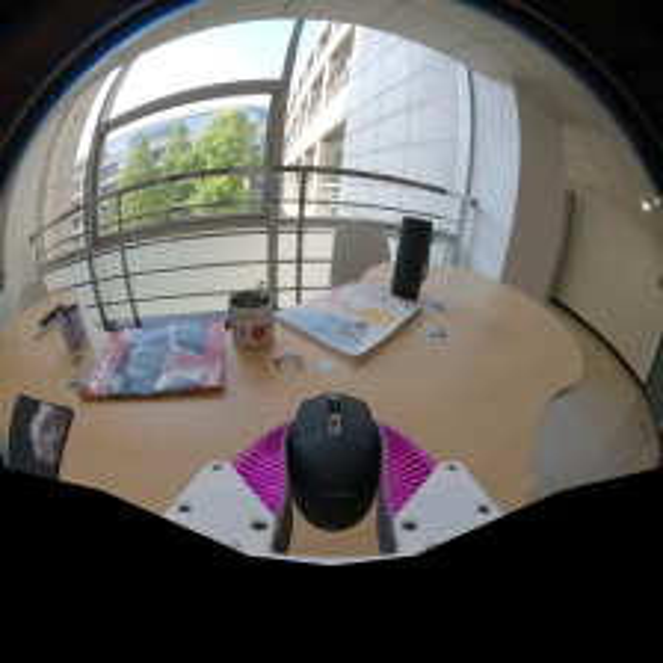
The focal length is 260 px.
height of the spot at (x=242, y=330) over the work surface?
44 mm.

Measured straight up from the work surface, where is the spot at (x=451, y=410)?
0 mm.

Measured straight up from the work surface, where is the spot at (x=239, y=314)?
71 mm.

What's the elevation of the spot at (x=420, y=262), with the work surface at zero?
100 mm.

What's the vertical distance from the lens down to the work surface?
258 mm.

